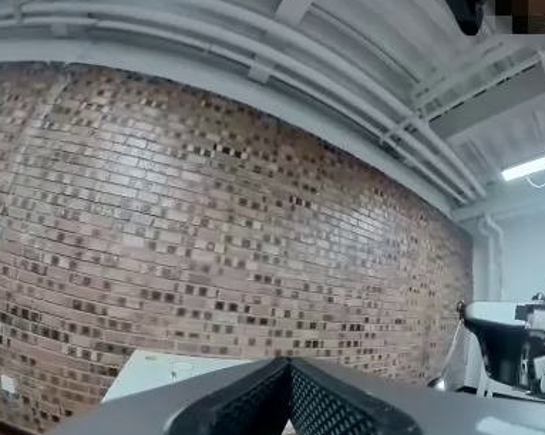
Depth to the surface at (218, 127), please.
Options: 136 cm | 69 cm
136 cm
Which is more close to camera, the surface at (372, 211) or the surface at (150, 90)?
Options: the surface at (372, 211) | the surface at (150, 90)
the surface at (150, 90)
Between the surface at (363, 73) and the surface at (382, 297), what's closest to the camera?
Options: the surface at (363, 73) | the surface at (382, 297)
the surface at (363, 73)
Measure the surface at (382, 297) to the surface at (218, 127), straight line.
Options: 173 cm | 1739 cm | 805 cm | 373 cm
173 cm
How far apart are the surface at (238, 151) and the surface at (372, 211) in real space, point to point?
Options: 214 cm | 115 cm
115 cm
Looking at this photo, what's the depth of the surface at (238, 151)?
Options: 83 cm | 136 cm
136 cm
